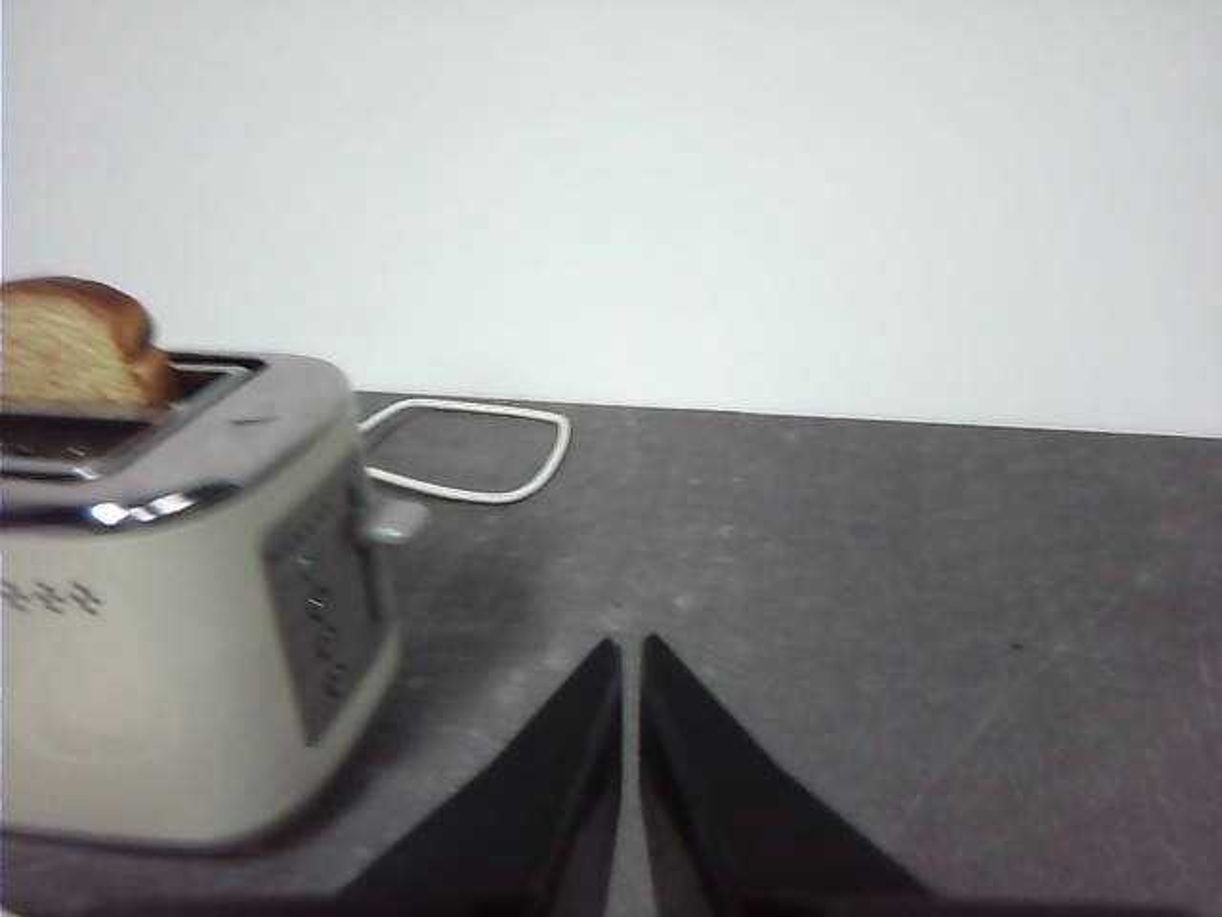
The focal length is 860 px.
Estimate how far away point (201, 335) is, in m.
0.83
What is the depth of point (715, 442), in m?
0.71
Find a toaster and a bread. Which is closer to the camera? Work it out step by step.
Toaster: at (201, 625), depth ≈ 31.1 cm
Bread: at (79, 335), depth ≈ 36.7 cm
Depths: 31.1 < 36.7
Closer: toaster
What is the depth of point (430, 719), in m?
0.44
